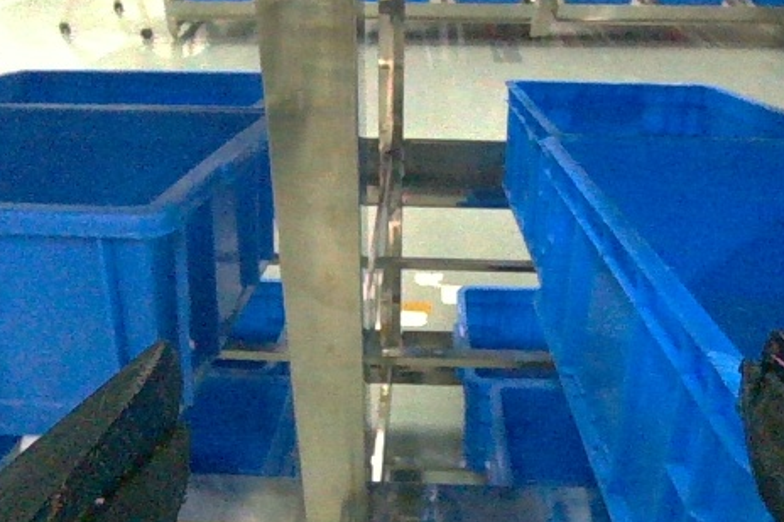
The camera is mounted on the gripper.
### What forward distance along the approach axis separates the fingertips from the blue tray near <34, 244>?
0.276 m.

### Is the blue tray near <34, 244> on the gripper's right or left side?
Left.

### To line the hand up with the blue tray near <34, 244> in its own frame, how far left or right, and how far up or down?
Left by 0.238 m; down by 0.158 m.

